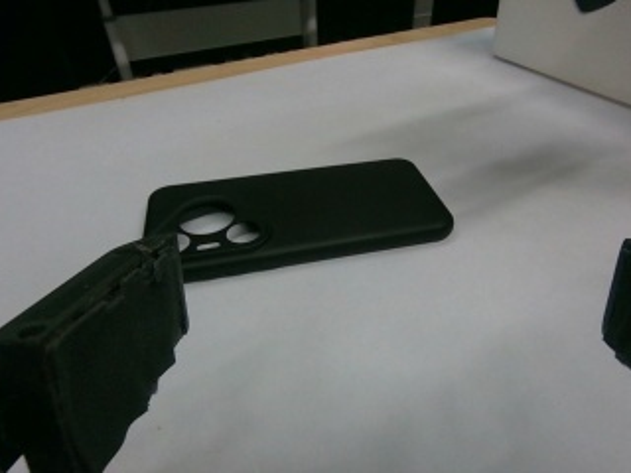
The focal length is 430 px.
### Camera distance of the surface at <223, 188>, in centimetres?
26 centimetres.

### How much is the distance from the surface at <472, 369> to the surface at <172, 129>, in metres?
0.28 metres.

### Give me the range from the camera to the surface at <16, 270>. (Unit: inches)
9 inches.

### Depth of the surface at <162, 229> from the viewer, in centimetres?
23 centimetres.

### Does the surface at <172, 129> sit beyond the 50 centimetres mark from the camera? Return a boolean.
False

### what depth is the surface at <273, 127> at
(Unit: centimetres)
34 centimetres.

